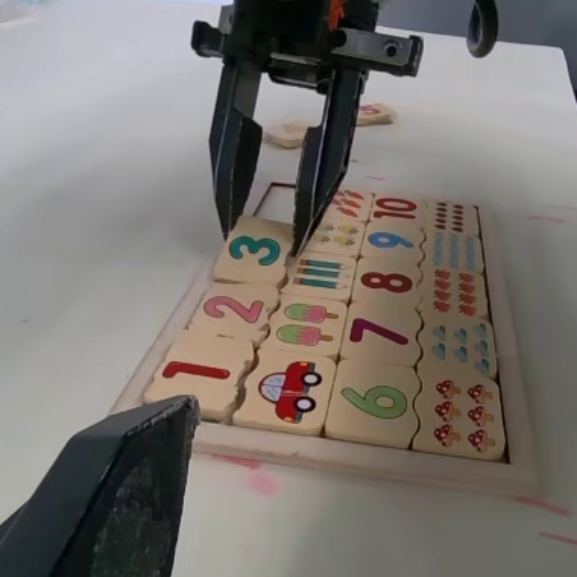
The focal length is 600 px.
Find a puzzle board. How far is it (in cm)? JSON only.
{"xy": [380, 369], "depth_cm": 20.8}
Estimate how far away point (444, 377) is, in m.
0.208
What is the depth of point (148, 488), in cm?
7.9
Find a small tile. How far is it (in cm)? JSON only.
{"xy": [372, 400], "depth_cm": 19.6}
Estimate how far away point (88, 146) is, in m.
0.358
